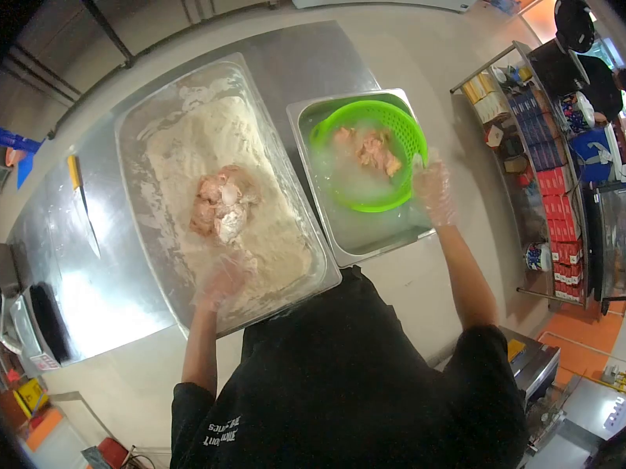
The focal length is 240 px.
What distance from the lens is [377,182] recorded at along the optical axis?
48.8cm

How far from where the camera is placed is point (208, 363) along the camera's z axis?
1.117 ft

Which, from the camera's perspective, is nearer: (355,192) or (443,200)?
(443,200)

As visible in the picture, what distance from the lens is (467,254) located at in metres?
0.347

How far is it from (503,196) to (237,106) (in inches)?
75.88

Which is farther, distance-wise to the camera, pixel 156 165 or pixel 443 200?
pixel 156 165

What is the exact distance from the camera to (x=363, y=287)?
0.446 metres

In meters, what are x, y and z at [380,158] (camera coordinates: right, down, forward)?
(0.143, -0.165, 0.484)

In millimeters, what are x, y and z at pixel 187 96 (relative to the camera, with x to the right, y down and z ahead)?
(-296, -321, 436)

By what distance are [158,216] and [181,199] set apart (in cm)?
8.6

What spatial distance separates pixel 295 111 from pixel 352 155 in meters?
0.149

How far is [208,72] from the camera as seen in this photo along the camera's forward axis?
1.294 feet

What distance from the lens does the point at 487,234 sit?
5.449 ft

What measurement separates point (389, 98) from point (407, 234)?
0.960 ft

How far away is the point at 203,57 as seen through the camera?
0.520 m

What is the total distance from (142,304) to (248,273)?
0.340 meters

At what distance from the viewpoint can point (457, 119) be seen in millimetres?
1448

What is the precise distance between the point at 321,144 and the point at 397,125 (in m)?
0.175

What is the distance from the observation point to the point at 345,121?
0.463 meters

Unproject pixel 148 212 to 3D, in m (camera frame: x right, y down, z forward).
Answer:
(-0.341, -0.046, 0.410)
